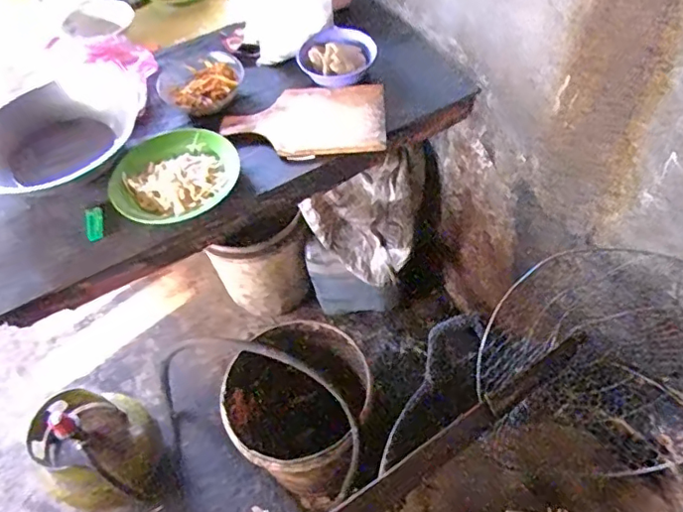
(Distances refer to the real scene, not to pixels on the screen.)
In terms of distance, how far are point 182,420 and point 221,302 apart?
1.230ft

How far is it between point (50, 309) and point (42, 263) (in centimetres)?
7.9

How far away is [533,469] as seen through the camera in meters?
0.74

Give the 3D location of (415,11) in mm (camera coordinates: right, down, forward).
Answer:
(168, -557, 1280)

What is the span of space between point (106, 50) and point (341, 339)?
0.86m

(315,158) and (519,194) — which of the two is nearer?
(315,158)

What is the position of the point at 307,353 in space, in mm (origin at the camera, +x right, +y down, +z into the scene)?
(-79, 225, 1296)

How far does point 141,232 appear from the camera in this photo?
945mm

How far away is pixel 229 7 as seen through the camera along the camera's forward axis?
1385 mm

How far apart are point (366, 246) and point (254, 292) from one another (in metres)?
0.41

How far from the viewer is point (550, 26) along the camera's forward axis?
0.88 m

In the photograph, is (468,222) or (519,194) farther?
(468,222)

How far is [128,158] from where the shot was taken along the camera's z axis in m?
1.03

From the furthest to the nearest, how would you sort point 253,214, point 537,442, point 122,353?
1. point 122,353
2. point 253,214
3. point 537,442

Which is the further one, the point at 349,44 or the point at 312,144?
the point at 349,44

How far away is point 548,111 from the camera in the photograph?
96.6cm

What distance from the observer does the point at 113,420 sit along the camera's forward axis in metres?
1.41

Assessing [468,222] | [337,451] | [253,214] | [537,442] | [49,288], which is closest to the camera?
[537,442]

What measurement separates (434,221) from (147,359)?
981mm

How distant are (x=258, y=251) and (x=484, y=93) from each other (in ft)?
2.30

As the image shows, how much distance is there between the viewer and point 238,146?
104.9cm

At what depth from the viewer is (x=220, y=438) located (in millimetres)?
1627

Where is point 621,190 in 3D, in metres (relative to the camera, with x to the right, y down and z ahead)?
(0.440, -0.104, 0.882)
